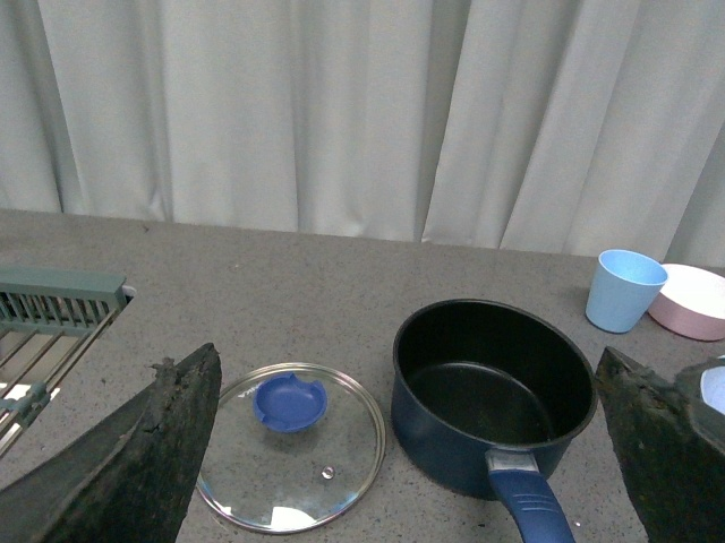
Prompt: Depth reading at the spot at pixel x=300, y=129 in centimetres? Answer in JSON.
Response: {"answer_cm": 64.4}

Prompt: How far into the scene is the grey-green rack @ x=57, y=296, counting from the camera in centimetres? Answer in JSON.
Response: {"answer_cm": 58.5}

Prompt: From the viewpoint of this shot, is the spot at pixel x=298, y=115 under 130 cm away? Answer in JSON.
Response: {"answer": true}

Prompt: At what distance from the camera does the spot at pixel x=666, y=324 appear in centimetres? Answer in JSON.
Response: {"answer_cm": 56.5}

Prompt: For this image, is the spot at pixel x=281, y=232 less than 50 cm away from the camera? Answer in JSON.
Response: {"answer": false}

Prompt: The spot at pixel x=272, y=182 is how far from the grey-green rack @ x=57, y=296 in centimetres? Answer in JSON.
Response: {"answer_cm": 32.7}

Prompt: Compute the depth of the spot at pixel x=453, y=437 in camera coordinates. Measure in centimetres. Answer in JSON.
Response: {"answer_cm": 32.6}

Prompt: From where this photo was taken, how far away is the spot at pixel x=518, y=395 in centimetres? Answer in JSON.
Response: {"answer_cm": 44.9}

